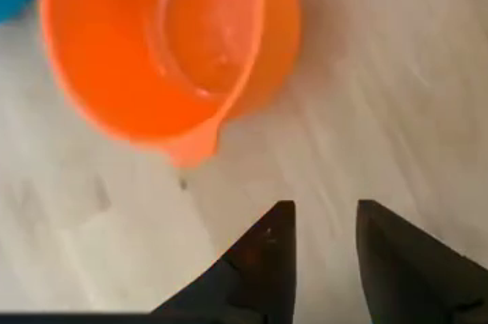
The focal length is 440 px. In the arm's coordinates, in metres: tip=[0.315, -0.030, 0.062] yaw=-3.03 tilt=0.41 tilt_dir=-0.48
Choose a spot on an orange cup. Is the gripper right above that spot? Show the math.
Orange cup: at (171, 8)
Going straight down, the gripper lands at: (372, 175)
Gap right in the picture ≈ -0.087 m
Gap up in the picture ≈ 0.070 m
Picture right, in the arm's axes = (cos(yaw), sin(yaw)) = (cos(-3.03), sin(-3.03)) = (-0.994, -0.111)
Picture up, in the arm's axes = (-sin(yaw), cos(yaw)) = (0.111, -0.994)
Move = gap right × picture right + gap up × picture up = -0.087 × (-0.994, -0.111) + 0.070 × (0.111, -0.994) = (0.094, -0.060) m
New position = tip + move = (0.315, -0.030) + (0.094, -0.060) = (0.409, -0.090) m
Distance to move = √(0.094² + (-0.060)²) = 0.112 m
Lined up (within 0.02 m)? 0.112 ≥ 0.02, so no
